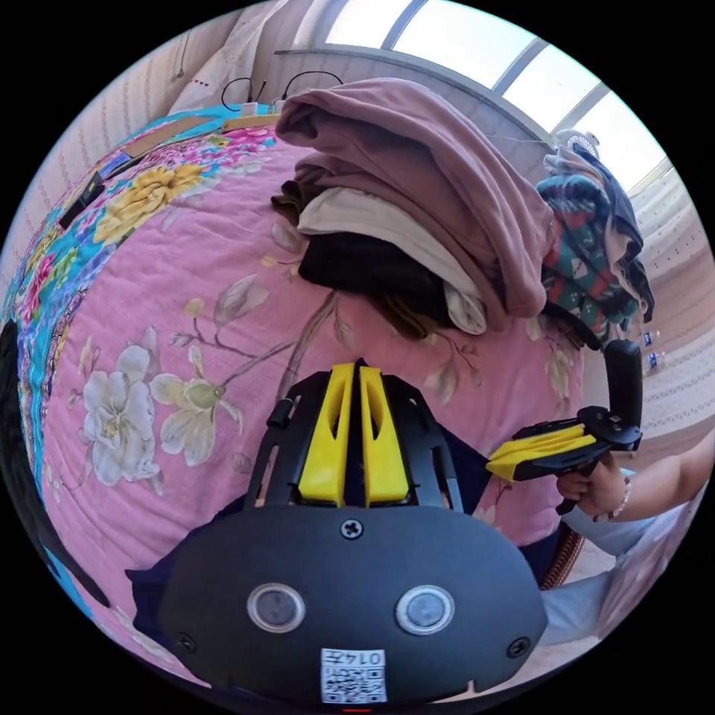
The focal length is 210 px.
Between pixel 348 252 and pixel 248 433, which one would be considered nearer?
pixel 248 433

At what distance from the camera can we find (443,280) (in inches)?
7.56

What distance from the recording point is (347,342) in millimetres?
191

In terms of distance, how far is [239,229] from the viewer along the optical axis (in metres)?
0.185

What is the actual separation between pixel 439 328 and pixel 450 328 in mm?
17

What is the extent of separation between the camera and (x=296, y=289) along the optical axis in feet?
0.608

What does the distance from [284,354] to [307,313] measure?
44mm

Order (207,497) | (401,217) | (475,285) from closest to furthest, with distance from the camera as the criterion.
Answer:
(207,497), (401,217), (475,285)

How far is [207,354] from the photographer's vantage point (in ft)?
0.482

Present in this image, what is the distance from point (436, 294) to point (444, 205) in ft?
0.288

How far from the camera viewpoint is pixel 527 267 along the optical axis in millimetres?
165

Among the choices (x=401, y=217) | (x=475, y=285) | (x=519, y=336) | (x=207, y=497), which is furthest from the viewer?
(x=519, y=336)

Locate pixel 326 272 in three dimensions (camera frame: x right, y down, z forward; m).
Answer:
(-0.031, -0.088, 0.185)

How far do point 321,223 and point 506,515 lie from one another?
0.395 meters

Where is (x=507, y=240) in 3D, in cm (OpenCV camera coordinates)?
(13.7, -11.6, 14.4)

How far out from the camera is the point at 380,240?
0.534 ft

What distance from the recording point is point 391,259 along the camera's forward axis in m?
0.171

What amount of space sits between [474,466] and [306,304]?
248mm

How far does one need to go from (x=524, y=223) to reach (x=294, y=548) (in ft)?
1.094

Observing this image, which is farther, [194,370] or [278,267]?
[278,267]

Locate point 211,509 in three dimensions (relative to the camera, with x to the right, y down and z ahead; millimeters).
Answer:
(-121, 117, 119)

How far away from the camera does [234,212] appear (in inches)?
7.52
